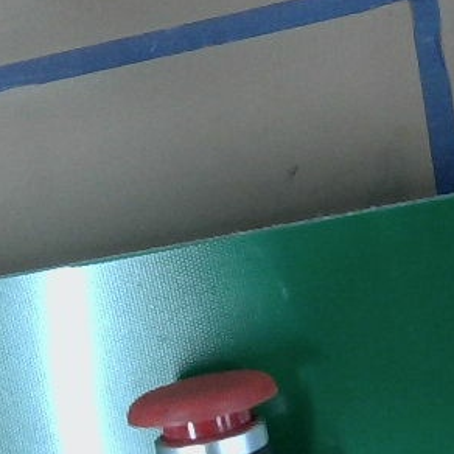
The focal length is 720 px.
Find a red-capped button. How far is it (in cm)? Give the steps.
Position in the image: (202, 408)
Opposite edges: (128, 420), (273, 396)
Size in pixels = √((273 - 128)² + (420 - 396)²) = 147 px
Actual size ≈ 3.9 cm
Distance = focal length × actual size / size in pixels = 720 × 3.9 / 147 = 19.1 cm
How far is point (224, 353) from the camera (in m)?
0.208
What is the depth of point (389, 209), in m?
0.196
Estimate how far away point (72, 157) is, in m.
0.282
